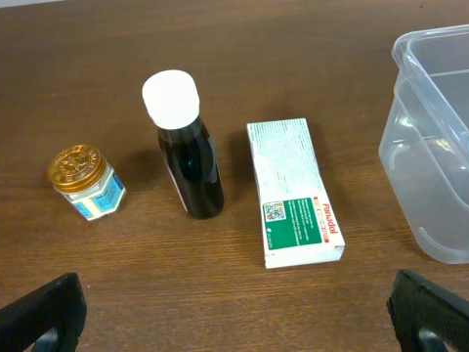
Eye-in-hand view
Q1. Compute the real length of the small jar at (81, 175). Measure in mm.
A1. roughly 60 mm

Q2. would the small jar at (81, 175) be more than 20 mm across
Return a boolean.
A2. true

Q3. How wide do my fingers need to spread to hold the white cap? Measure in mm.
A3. roughly 28 mm

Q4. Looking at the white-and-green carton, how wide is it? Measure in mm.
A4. roughly 45 mm

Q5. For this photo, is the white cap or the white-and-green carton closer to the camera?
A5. the white cap

